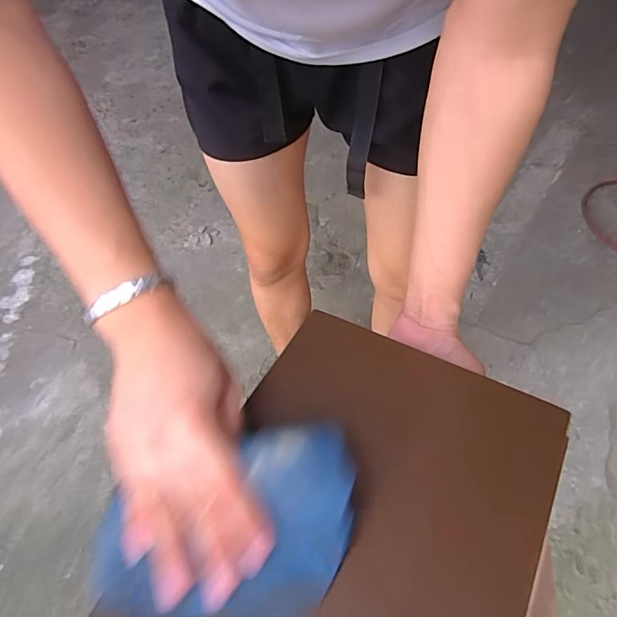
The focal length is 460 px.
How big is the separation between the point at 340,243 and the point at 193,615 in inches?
46.27

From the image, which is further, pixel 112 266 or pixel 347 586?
pixel 112 266

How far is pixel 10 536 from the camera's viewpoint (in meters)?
0.93

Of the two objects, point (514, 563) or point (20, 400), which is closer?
point (514, 563)

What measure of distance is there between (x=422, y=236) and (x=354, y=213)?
1.06 m

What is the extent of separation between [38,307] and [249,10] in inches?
47.22

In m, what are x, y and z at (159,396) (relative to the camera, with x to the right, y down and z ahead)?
(-0.089, 0.053, 0.284)

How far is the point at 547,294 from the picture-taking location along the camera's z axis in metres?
1.18

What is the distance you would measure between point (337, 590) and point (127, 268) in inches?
9.28

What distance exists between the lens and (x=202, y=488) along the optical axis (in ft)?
0.90

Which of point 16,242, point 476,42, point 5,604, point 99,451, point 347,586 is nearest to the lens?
point 347,586

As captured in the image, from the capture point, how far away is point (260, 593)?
260mm

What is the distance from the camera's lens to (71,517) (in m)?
0.94

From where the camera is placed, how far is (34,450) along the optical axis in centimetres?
103.0

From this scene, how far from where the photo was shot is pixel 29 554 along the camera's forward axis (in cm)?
91.0

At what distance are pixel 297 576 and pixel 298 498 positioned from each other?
0.04 m

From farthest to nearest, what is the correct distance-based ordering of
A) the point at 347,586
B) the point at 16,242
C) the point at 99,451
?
1. the point at 16,242
2. the point at 99,451
3. the point at 347,586

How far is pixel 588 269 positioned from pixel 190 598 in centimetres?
130.3

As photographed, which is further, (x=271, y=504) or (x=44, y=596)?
(x=44, y=596)

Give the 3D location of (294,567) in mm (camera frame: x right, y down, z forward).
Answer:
(-7, 147, 264)

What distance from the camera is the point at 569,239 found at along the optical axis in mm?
1285

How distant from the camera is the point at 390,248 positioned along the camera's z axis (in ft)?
2.01

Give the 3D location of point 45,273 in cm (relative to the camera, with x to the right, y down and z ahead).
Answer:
(-73.9, -10.2, 135.0)
